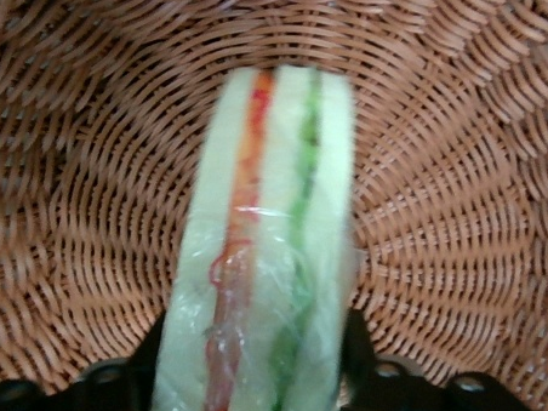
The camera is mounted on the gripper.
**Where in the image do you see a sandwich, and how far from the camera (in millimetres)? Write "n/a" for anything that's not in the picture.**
column 263, row 283, 142 mm

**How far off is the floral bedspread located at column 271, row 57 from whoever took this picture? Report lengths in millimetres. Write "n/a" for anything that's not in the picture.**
n/a

